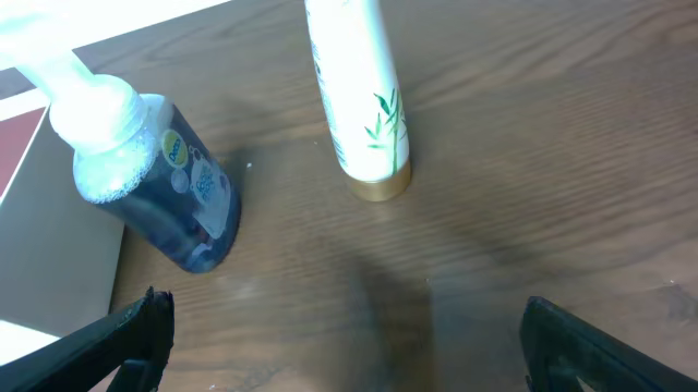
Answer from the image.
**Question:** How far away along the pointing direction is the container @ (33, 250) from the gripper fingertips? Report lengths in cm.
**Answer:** Approximately 10.3 centimetres.

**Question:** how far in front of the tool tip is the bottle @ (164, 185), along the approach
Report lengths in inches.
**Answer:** 4.3 inches more.

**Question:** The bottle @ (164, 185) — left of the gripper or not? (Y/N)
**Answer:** Y

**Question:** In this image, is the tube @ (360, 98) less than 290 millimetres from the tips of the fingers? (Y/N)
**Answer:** Y

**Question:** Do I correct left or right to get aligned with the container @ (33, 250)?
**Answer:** Left, I think.

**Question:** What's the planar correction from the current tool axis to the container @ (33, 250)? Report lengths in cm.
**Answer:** Move the gripper 18.7 centimetres to the left and 4.7 centimetres down.

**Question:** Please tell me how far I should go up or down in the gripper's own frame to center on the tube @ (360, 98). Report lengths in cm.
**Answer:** In the end effector's frame, the vertical correction needed to align with the tube @ (360, 98) is 4.0 centimetres up.

